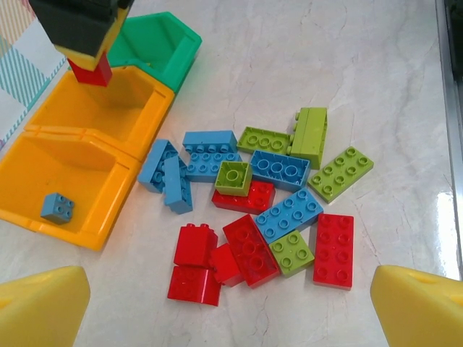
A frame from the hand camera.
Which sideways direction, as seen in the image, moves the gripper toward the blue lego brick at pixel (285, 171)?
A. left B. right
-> B
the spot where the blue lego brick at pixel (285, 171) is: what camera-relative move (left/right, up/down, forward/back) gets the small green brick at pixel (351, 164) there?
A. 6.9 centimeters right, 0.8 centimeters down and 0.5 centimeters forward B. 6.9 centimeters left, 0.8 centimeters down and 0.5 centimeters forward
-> B
